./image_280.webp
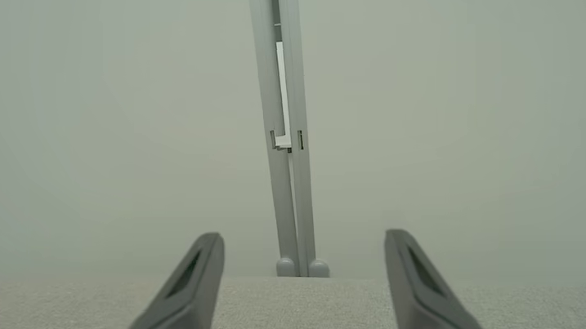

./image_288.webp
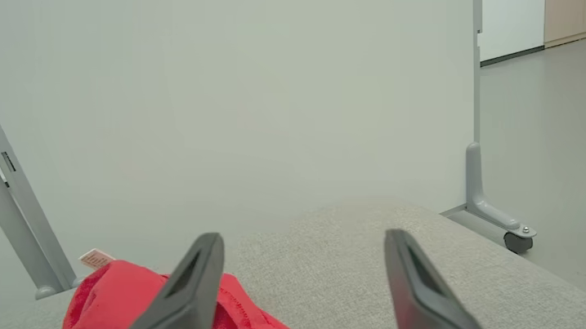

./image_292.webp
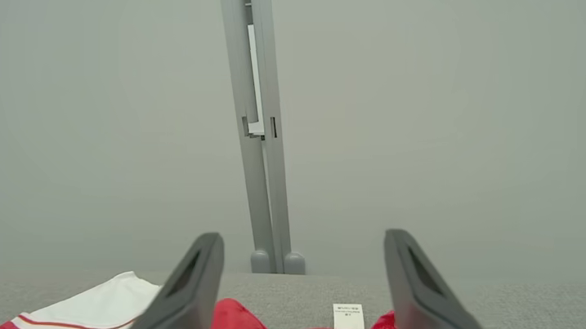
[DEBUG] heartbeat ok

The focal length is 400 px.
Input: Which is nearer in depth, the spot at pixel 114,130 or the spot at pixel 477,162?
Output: The spot at pixel 477,162
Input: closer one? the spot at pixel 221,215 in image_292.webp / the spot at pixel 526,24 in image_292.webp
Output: The spot at pixel 526,24 in image_292.webp
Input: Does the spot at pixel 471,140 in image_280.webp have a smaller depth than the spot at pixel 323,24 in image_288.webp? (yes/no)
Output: Yes
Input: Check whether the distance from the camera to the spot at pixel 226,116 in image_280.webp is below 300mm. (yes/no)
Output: No
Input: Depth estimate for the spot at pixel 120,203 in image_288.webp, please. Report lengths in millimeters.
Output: 752mm
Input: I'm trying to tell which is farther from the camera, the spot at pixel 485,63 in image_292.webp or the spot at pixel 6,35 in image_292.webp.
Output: The spot at pixel 6,35 in image_292.webp
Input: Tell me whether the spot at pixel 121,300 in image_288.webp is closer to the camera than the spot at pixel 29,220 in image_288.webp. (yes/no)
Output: Yes
